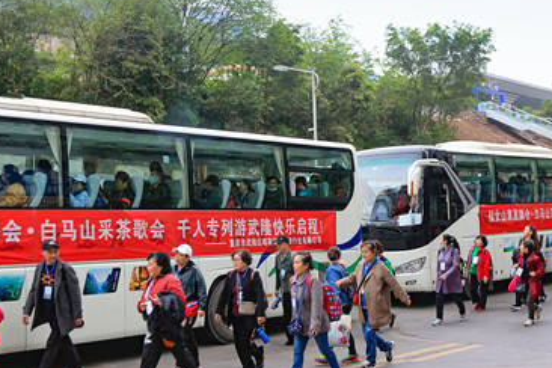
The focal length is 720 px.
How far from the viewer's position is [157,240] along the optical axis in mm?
9902

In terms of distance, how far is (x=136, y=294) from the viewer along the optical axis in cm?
966

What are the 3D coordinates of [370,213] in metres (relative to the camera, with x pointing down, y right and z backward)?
(0.62, 1.99, -15.13)

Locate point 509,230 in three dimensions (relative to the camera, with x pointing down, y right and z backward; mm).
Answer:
(1088, 5496, -16887)

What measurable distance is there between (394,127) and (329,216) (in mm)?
39036

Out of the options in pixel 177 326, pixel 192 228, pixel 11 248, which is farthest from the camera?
pixel 192 228

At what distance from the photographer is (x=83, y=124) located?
9.31m

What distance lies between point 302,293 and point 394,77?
43.9m

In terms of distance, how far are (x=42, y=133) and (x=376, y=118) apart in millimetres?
42108

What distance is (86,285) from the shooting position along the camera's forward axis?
362 inches

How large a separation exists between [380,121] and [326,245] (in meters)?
38.6

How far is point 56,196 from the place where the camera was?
8.94m

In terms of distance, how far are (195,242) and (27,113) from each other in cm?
295

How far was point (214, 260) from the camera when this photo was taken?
10.6m

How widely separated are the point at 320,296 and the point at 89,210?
10.9 ft

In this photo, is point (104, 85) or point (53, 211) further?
point (104, 85)

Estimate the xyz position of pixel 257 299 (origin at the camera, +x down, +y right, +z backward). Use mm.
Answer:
(1382, -226, -8528)

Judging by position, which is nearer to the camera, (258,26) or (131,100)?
(131,100)

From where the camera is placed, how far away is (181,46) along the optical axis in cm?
3639

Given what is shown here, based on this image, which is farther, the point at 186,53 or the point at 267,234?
the point at 186,53

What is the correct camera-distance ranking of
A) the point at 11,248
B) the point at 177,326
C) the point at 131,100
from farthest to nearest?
1. the point at 131,100
2. the point at 11,248
3. the point at 177,326

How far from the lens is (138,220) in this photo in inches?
382

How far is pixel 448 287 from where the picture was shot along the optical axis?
12.6m
